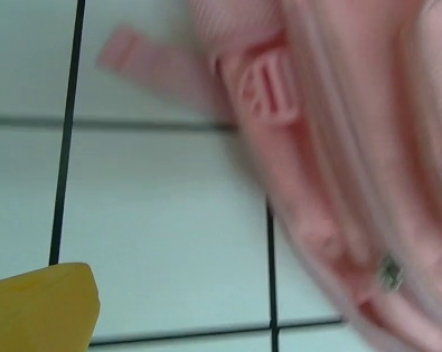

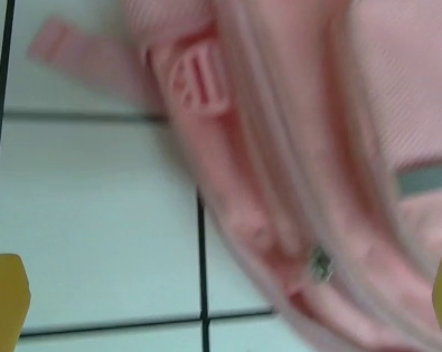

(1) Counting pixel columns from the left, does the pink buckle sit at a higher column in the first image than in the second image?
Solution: yes
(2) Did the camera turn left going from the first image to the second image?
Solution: no
